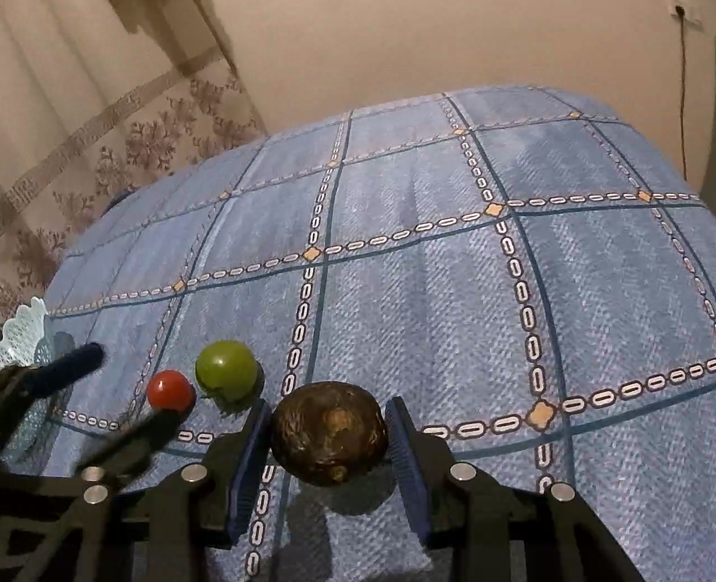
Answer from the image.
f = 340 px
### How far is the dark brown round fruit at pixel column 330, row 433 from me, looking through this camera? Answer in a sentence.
It's roughly 10.3 centimeters from the lens.

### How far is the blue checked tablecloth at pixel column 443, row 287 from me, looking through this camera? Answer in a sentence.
It's roughly 18.5 centimeters from the lens.

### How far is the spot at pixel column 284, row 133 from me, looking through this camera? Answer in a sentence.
It's roughly 44.5 centimeters from the lens.

